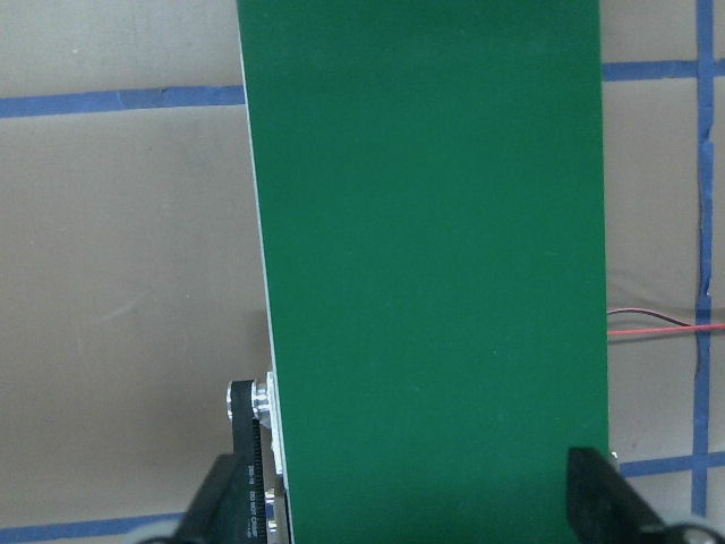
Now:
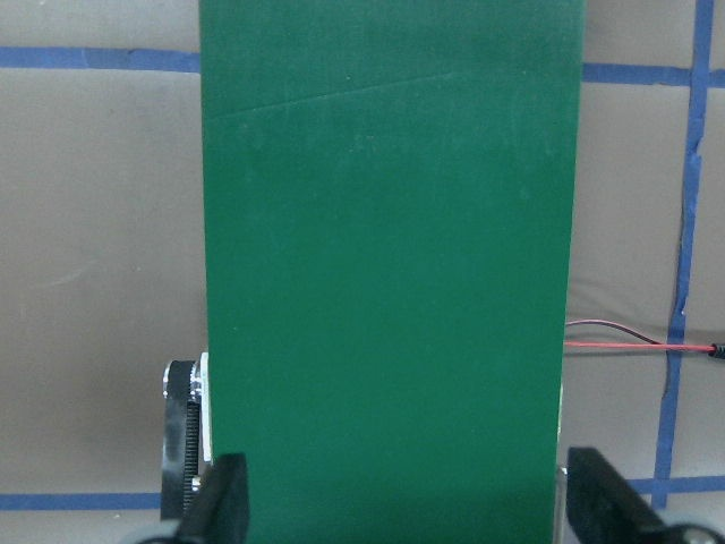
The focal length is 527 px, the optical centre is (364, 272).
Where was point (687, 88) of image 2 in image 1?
[694, 79]
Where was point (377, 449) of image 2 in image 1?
[438, 449]
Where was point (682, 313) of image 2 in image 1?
[707, 294]
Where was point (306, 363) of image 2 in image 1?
[365, 373]
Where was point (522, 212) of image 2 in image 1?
[558, 214]
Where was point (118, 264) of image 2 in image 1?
[167, 293]
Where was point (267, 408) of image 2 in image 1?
[332, 419]
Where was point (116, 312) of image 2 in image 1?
[168, 339]
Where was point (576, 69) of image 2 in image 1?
[597, 76]
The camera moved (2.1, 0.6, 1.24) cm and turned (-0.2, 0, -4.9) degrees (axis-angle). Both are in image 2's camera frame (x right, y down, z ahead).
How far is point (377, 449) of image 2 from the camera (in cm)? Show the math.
Match in image 1: (438, 449)
Lens distortion: small
Without the rotation = (438, 449) rotated by (0.2, 0, 4.9) degrees = (423, 453)
Parallax in x = 423 - 377 = 46 px
Pixels from centre = 423 - 364 = 59 px
Depth = (focal length × move right - pixels from centre × move ahead) / parallax = (527 × 2.1 - 59 × 1.24) / 46 = (1106.7 - 73.16) / 46 = 1033.54 / 46 = 22.5 cm
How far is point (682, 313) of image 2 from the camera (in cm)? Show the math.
Match in image 1: (707, 294)
Lens distortion: small
Without the rotation = (707, 294) rotated by (0.2, 0, 4.9) degrees = (704, 321)
Parallax in x = 704 - 682 = 22 px
Pixels from centre = 704 - 364 = 340 px
Depth = (focal length × move right - pixels from centre × move ahead) / parallax = (527 × 2.1 - 340 × 1.24) / 22 = (1106.7 - 421.6) / 22 = 685.1 / 22 = 31.1 cm
